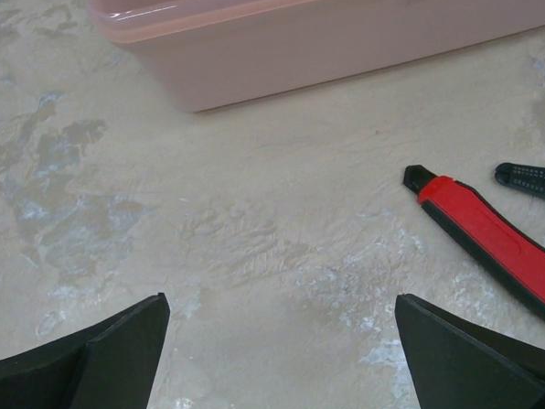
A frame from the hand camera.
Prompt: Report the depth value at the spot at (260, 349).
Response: approximately 26 centimeters

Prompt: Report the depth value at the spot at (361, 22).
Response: approximately 25 centimeters

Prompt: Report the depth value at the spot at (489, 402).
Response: approximately 8 centimeters

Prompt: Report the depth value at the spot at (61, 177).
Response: approximately 32 centimeters

